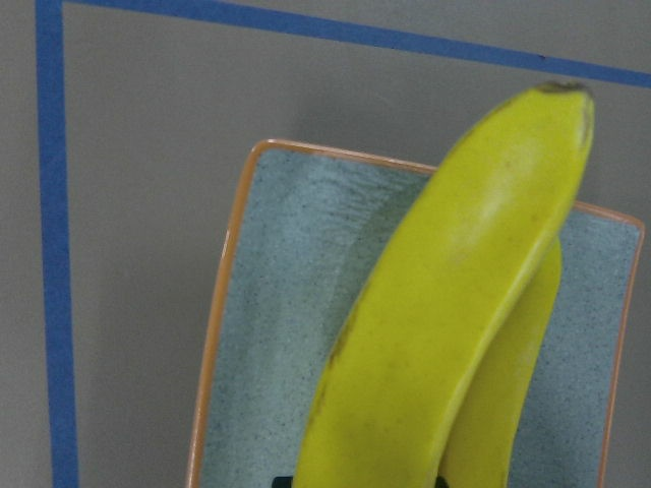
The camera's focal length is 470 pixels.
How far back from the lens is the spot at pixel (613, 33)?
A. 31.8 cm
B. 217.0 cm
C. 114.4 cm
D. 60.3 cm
A. 31.8 cm
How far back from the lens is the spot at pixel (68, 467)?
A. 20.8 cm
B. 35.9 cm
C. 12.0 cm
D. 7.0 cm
A. 20.8 cm
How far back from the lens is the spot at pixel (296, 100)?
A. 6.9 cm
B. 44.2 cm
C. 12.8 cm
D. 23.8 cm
D. 23.8 cm
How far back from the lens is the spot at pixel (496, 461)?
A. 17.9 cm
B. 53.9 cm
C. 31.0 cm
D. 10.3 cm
A. 17.9 cm
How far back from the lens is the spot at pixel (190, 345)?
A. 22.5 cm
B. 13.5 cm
A. 22.5 cm
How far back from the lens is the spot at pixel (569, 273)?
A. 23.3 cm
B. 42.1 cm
A. 23.3 cm
